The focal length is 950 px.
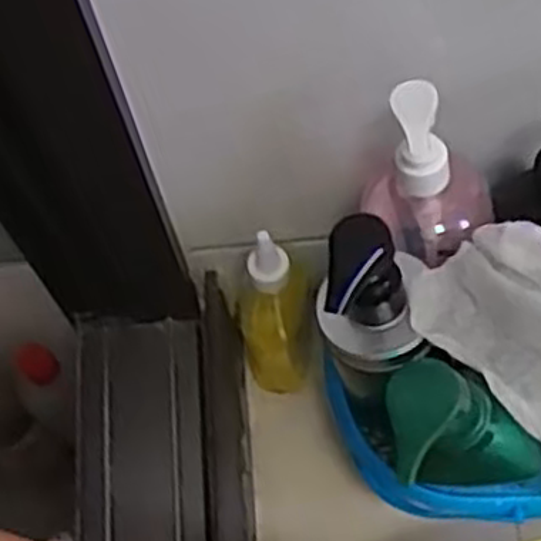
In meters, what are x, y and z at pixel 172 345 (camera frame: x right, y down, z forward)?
(-0.069, 0.054, 0.683)

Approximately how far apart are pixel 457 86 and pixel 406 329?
12.4cm

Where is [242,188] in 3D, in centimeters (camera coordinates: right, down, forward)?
(-1.5, -4.4, 54.1)

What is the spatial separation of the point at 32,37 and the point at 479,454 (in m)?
0.26

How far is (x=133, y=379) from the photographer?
0.70m

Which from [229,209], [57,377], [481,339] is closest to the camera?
[481,339]

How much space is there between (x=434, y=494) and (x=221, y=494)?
0.18 meters

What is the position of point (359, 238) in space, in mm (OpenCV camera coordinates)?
(41, -14, 442)

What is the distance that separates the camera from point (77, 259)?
57.7cm

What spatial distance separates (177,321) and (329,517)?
177 mm

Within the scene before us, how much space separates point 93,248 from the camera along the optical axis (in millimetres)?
559

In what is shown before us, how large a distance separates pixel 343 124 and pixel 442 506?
217 mm

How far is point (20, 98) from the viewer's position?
444mm

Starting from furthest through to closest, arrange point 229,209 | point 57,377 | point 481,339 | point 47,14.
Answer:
point 57,377
point 229,209
point 481,339
point 47,14

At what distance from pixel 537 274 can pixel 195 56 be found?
0.18 meters

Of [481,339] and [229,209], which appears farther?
[229,209]

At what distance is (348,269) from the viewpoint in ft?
1.40

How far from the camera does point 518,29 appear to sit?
0.46 m

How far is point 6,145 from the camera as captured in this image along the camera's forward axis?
0.47m

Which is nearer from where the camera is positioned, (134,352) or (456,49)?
(456,49)

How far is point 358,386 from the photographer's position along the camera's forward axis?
548 millimetres

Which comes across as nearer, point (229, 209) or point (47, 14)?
point (47, 14)

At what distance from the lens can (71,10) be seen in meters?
0.40
